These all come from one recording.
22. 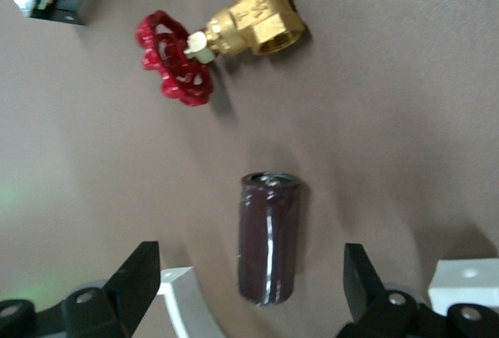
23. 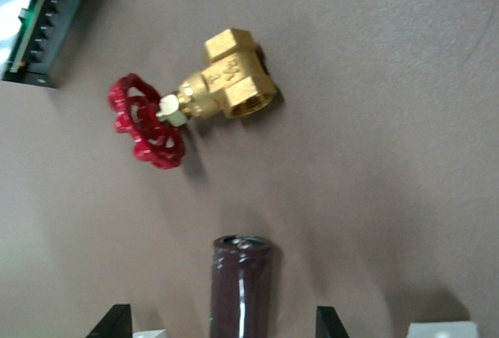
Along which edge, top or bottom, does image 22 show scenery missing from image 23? Bottom.
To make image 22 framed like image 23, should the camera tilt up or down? Up.
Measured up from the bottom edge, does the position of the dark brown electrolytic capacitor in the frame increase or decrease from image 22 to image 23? Decrease.
